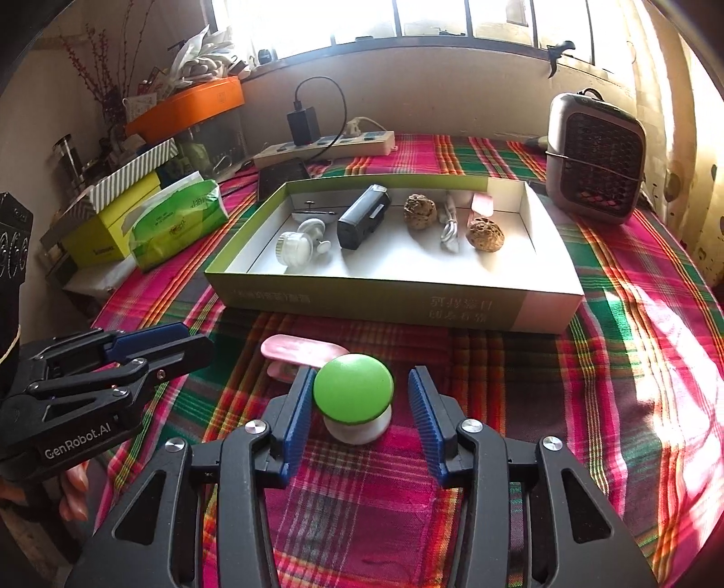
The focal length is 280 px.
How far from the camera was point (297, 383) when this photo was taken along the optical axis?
10.2 centimetres

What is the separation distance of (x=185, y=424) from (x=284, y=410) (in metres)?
0.11

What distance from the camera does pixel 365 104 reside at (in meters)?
0.47

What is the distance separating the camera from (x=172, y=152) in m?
0.37

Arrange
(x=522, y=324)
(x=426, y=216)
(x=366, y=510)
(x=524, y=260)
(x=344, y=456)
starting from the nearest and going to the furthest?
(x=366, y=510) → (x=344, y=456) → (x=522, y=324) → (x=524, y=260) → (x=426, y=216)

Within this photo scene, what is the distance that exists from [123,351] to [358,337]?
14.7 centimetres

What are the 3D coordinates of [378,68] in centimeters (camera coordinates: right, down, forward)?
(3.7, -47.1, 40.9)

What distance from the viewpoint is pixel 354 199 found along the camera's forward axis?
0.874ft

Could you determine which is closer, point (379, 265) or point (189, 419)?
point (189, 419)

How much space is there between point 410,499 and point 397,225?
208 millimetres

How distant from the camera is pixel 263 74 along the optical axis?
444 mm

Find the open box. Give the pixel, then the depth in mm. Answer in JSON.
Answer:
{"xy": [394, 301], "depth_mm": 151}

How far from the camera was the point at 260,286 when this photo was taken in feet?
0.56

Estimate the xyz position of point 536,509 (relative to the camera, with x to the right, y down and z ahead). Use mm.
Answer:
(48, 56, 49)

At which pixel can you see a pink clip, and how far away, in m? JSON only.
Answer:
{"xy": [299, 355], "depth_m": 0.133}

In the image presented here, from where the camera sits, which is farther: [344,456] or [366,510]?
[344,456]

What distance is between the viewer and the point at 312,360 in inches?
5.13

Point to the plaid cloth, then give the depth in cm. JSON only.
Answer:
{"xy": [566, 407], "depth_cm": 11.1}

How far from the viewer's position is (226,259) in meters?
0.20

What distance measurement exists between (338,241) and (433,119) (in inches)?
16.94
